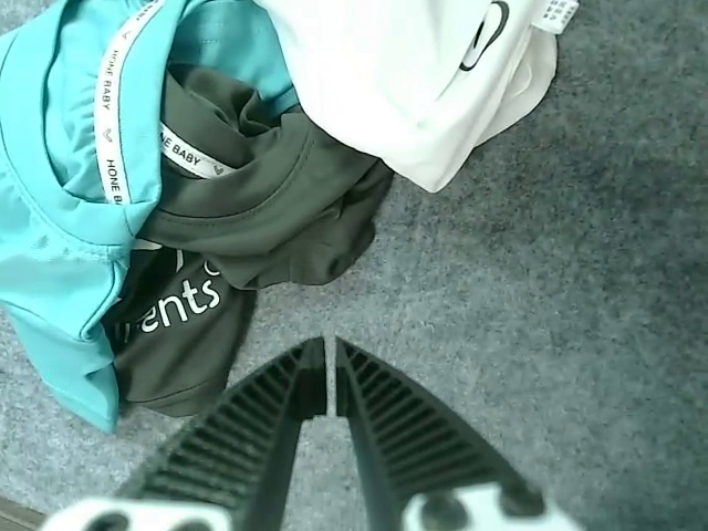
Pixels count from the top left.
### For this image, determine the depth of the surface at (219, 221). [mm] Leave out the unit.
227

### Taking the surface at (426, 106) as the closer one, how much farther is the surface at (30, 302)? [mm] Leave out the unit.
31

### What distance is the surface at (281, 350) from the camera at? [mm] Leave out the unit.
274

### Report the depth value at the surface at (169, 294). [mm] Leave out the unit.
243

